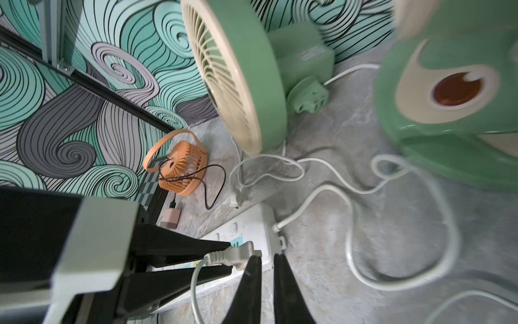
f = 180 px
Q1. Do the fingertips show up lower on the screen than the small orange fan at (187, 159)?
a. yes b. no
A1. a. yes

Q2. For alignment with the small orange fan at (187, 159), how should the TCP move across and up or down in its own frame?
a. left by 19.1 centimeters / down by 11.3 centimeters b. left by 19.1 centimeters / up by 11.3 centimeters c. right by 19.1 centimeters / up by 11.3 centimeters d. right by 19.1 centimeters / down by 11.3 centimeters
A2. a. left by 19.1 centimeters / down by 11.3 centimeters

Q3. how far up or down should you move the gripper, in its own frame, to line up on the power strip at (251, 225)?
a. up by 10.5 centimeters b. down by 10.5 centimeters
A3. b. down by 10.5 centimeters

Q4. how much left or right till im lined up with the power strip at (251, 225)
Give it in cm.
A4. left by 1.9 centimeters

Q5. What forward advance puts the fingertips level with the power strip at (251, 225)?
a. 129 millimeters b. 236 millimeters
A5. a. 129 millimeters

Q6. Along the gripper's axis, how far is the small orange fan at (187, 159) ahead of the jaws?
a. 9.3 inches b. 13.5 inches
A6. b. 13.5 inches

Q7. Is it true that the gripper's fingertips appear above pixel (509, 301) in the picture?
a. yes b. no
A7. a. yes

